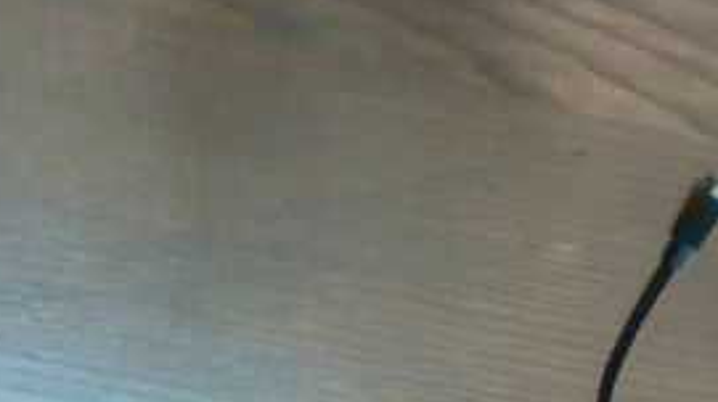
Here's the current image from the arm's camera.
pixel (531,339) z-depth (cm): 31.7
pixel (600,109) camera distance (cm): 33.0
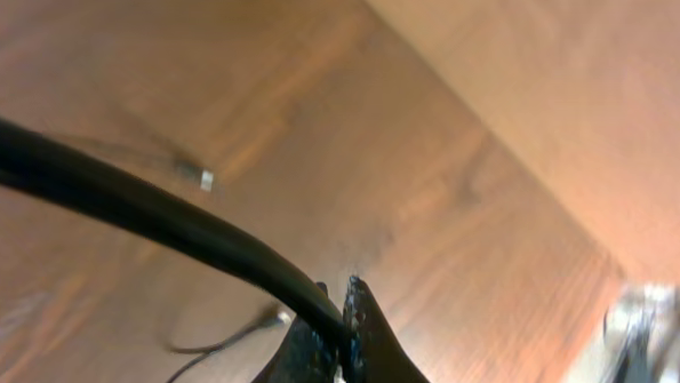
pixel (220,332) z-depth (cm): 37.5
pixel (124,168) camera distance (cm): 37.0
